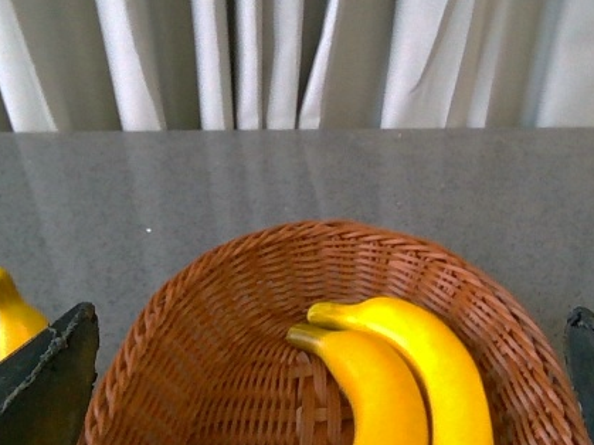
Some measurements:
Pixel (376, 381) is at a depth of 31.6 centimeters.
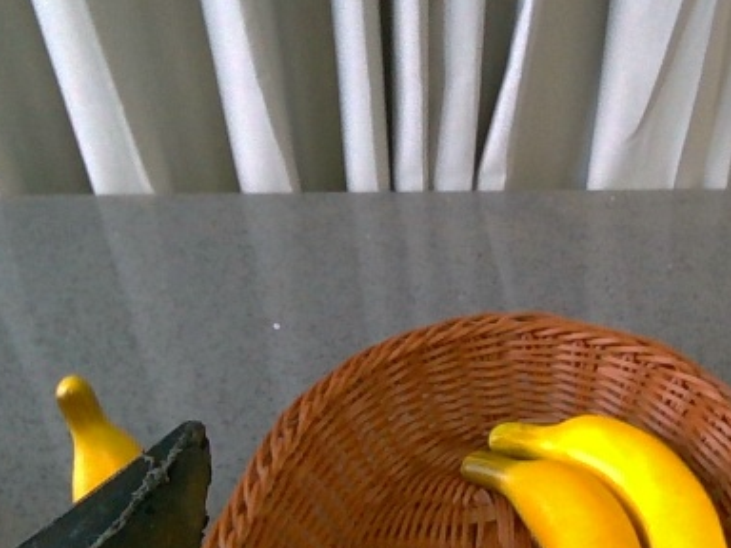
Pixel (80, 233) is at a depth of 66.5 centimeters.
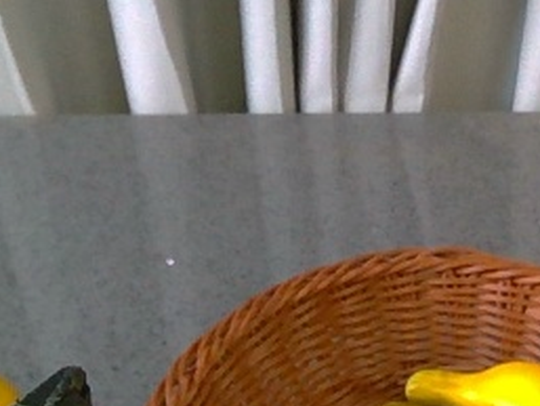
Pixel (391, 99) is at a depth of 67.3 centimeters.
